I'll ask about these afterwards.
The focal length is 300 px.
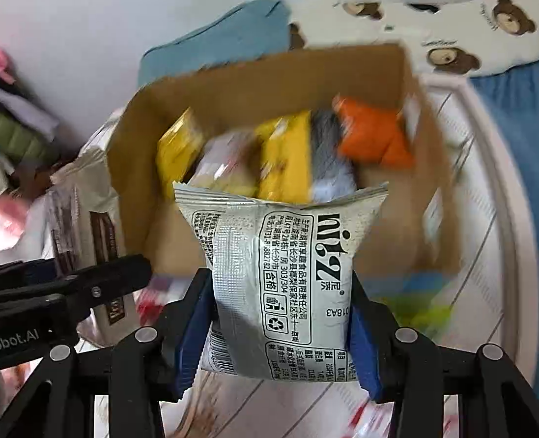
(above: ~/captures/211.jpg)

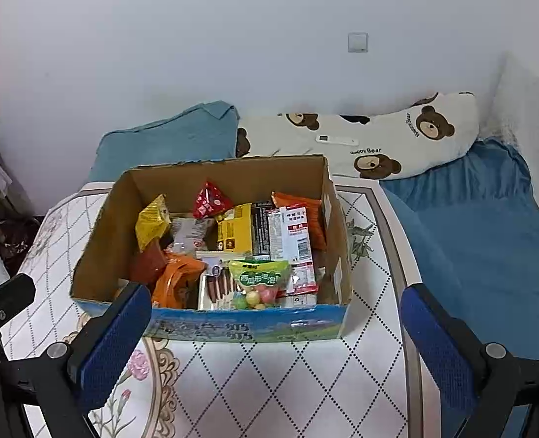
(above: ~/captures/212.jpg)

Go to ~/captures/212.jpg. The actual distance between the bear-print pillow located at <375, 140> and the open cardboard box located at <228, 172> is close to 796 mm.
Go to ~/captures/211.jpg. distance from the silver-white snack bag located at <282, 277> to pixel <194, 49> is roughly 1207 mm
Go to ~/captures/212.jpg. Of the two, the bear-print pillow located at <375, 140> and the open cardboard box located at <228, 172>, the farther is the bear-print pillow.
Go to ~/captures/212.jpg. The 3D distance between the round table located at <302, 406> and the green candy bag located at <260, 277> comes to 169 mm.
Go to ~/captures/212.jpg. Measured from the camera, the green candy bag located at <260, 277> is 358 mm away.
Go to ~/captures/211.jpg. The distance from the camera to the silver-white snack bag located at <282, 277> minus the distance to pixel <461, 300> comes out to -142 mm.
